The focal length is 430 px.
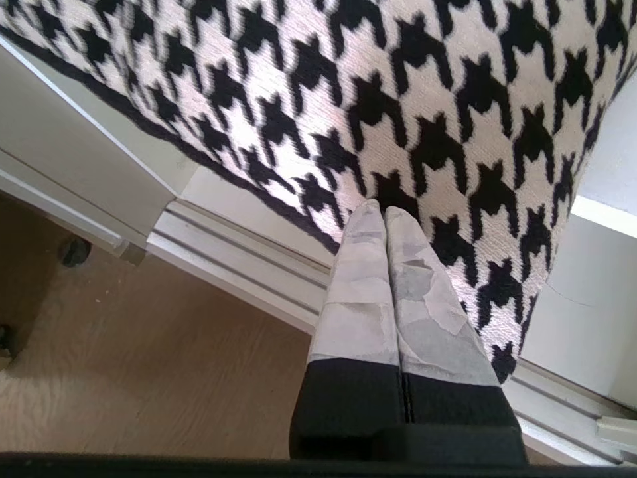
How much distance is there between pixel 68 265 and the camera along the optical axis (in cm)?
85.2

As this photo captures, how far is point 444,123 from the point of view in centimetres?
14.5

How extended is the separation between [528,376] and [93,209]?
0.640 meters

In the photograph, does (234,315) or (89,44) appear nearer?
(89,44)

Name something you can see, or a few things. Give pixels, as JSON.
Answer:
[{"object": "houndstooth cloth", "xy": [419, 99]}]

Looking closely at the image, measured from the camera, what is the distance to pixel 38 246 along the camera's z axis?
887 millimetres

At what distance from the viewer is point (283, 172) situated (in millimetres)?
171

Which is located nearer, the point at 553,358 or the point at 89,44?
the point at 89,44

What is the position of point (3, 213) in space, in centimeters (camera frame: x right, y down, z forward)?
(-64.9, -5.3, 92.2)

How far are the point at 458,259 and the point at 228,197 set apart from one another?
1.974 ft

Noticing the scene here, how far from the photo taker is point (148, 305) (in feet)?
2.609

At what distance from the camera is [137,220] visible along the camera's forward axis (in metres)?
0.699

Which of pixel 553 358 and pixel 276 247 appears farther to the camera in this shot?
pixel 276 247

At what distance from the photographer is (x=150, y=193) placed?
2.274 feet

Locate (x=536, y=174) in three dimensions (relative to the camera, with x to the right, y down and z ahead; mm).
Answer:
(77, -23, 148)

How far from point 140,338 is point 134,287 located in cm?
9.5

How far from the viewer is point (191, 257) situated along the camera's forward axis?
71.7 cm

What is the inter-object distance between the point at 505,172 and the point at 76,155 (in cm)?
55.4
